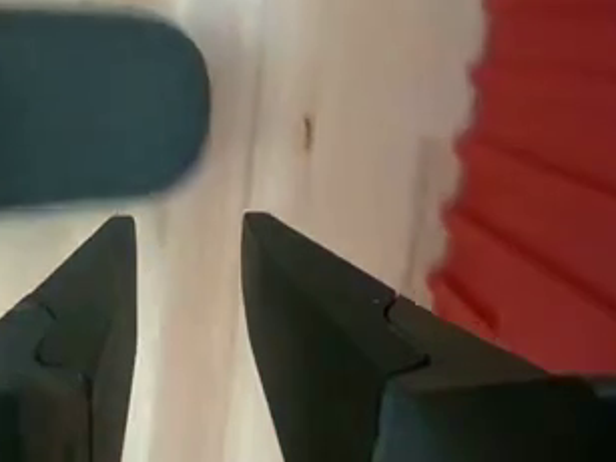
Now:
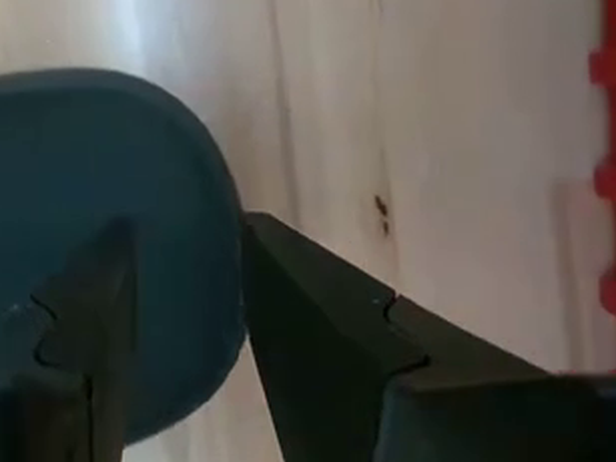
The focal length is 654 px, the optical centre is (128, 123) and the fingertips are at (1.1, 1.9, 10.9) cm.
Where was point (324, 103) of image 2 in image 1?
[287, 54]
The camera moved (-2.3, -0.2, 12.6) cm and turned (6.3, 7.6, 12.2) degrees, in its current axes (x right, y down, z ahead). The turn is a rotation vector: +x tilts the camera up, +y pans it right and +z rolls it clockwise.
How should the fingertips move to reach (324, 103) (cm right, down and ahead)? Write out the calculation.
In image 1: (287, 54)
Lens distortion: small
Without the rotation = (287, 54) rotated by (-6.3, -7.6, -12.2) degrees = (187, 104)
Disparity in x = 187 - 324 = -137 px
Pixels from centre = 187 - 128 = 59 px
Depth = (focal length · move right - pixels from centre · move ahead) / disparity = (654 · (-2.3) - 59 · 12.6) / (-137) = (-1504.2 - 743.4) / (-137) = -2247.6 / (-137) = 16.4 cm
Right of the camera = (x - centre x) · depth / focal length = (324 - 128) · 16.4 / 654 = 4.9 cm
Down from the camera = (y - centre y) · depth / focal length = (103 - 123) · 16.4 / 654 = -0.5 cm
From the fingertips = (right, down, depth) - fingertips = (4.9, -0.5, 16.4) - (1.1, 1.9, 10.9) = (3.8, -2.4, 5.5) cm
Would closing now pinch that exact spot? no
